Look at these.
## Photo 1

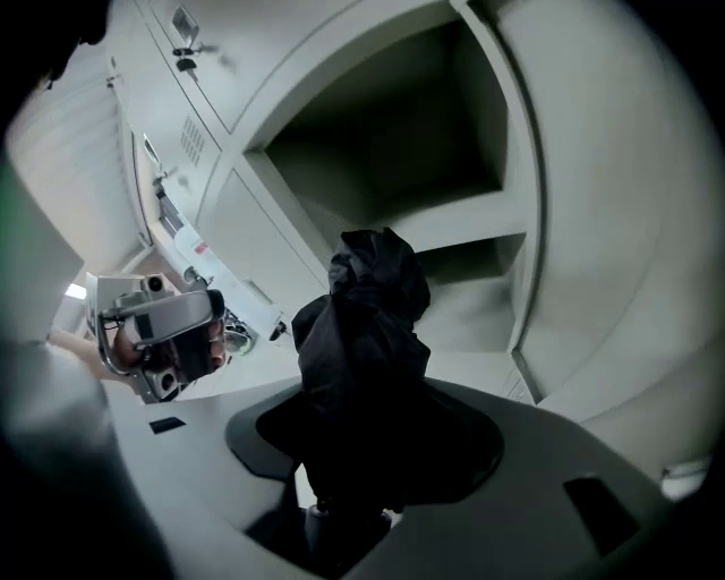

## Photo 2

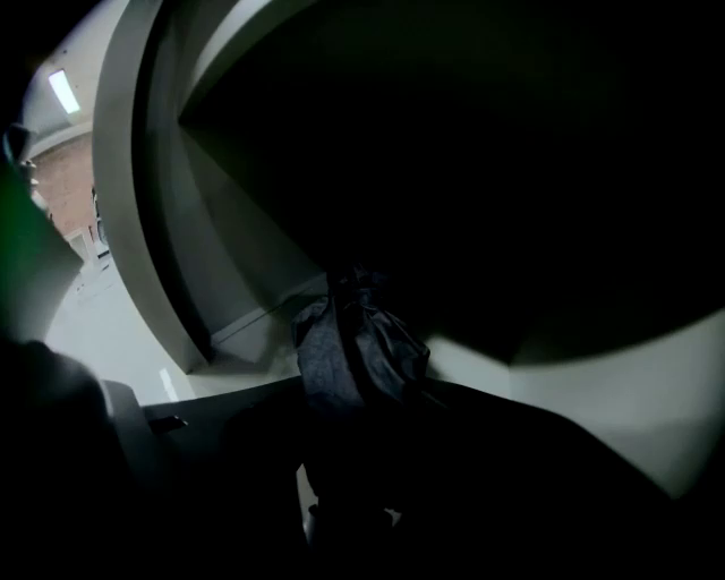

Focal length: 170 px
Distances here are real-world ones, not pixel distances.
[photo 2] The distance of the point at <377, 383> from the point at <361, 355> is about 1.7 cm.
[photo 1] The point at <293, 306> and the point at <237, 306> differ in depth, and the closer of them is the point at <293, 306>.
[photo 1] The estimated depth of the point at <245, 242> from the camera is 24.9 cm.
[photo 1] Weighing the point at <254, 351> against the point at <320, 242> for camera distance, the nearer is the point at <320, 242>.
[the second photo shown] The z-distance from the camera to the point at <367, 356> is 9.0 cm.
